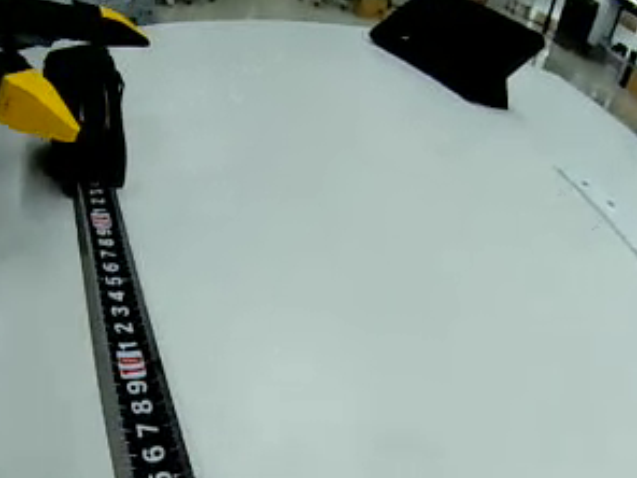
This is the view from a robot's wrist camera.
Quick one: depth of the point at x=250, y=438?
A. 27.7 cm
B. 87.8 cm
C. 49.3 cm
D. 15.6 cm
D.
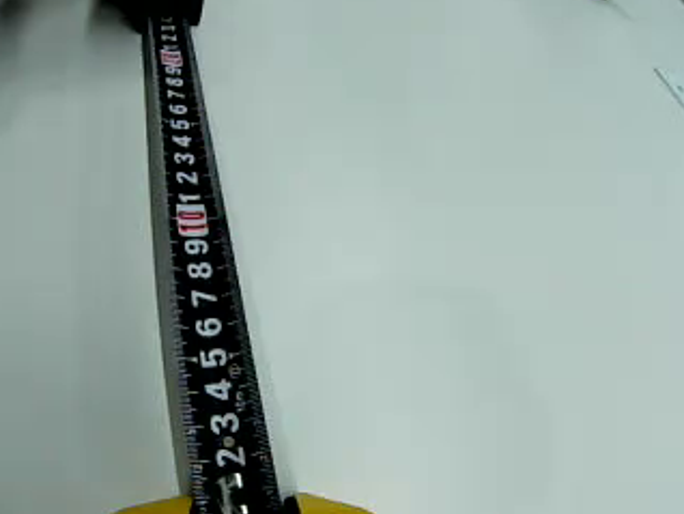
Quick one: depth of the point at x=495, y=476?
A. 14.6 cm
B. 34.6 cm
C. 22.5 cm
A.
